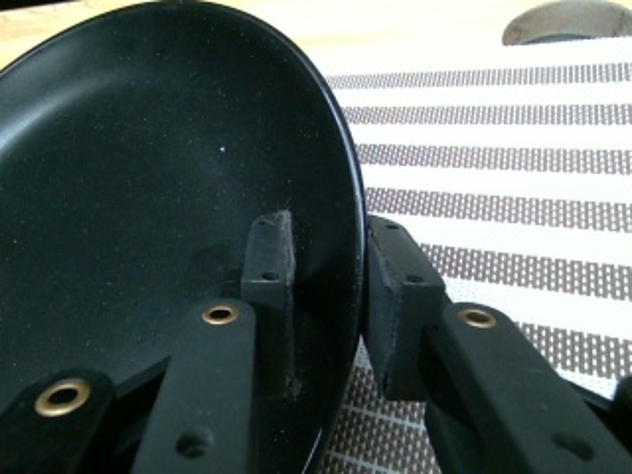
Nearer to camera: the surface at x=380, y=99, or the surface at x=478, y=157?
surface at x=478, y=157
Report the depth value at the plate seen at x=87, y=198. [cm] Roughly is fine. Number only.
17
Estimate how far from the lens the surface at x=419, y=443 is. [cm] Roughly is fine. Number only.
11
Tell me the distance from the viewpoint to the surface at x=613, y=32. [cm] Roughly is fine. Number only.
18
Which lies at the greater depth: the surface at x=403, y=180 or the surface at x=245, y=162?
surface at x=403, y=180
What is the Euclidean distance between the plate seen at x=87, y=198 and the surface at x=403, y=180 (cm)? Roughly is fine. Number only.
13
